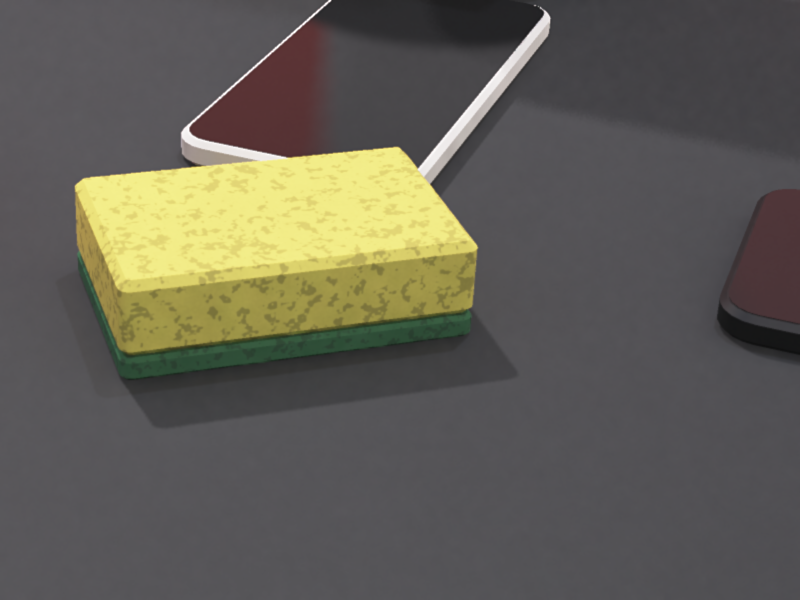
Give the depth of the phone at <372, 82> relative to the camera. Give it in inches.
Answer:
21.9
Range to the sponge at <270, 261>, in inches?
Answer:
16.6
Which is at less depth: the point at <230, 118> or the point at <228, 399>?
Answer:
point at <228, 399>
